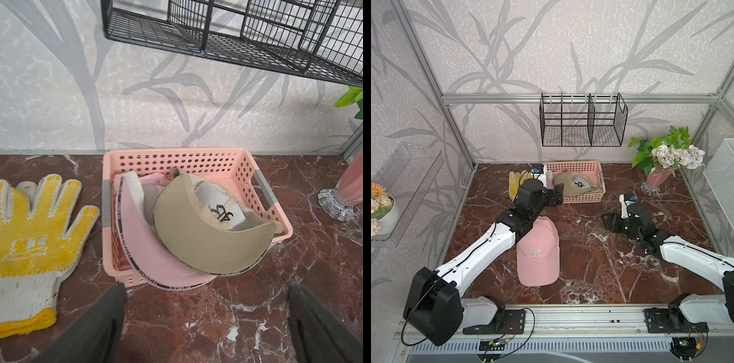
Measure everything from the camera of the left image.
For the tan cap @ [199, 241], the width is sixteen centimetres.
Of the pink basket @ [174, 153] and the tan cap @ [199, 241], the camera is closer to the tan cap.
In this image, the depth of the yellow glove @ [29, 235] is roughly thirty-one centimetres.
